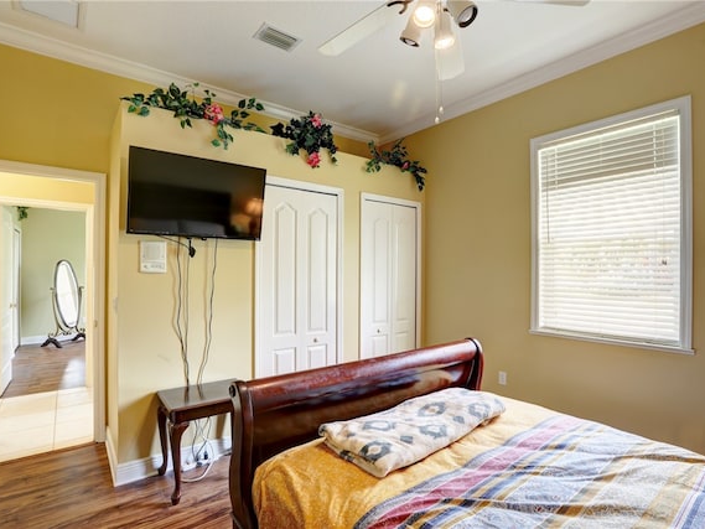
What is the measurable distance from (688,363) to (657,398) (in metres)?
0.30

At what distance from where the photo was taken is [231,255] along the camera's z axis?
2860 millimetres

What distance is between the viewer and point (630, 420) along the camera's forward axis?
2.66 m

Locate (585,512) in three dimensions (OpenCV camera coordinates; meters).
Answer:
(0.67, 0.71, 1.10)

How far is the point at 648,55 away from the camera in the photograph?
2596mm

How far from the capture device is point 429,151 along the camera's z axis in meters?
4.04

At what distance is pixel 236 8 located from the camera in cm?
236

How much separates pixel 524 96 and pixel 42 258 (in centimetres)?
803

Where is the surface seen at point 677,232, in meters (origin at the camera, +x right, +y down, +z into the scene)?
(2.08, -0.21, 2.48)

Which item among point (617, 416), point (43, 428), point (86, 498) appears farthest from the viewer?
point (43, 428)

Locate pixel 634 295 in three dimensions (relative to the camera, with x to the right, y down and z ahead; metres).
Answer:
(1.95, 0.21, 2.65)

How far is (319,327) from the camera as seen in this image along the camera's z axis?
10.9 feet

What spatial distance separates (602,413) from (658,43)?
8.40 feet

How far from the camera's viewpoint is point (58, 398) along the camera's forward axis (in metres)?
3.94

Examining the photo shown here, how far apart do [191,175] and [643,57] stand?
318 cm

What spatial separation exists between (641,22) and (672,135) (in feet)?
2.52

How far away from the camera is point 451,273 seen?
3.82 m

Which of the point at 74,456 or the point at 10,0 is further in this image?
the point at 74,456

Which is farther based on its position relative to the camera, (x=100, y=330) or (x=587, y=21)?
(x=100, y=330)

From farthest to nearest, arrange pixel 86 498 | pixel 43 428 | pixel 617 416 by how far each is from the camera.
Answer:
pixel 43 428 > pixel 617 416 > pixel 86 498

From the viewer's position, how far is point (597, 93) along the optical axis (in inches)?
111

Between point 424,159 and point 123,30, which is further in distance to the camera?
point 424,159

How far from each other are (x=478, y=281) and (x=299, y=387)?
8.19 feet
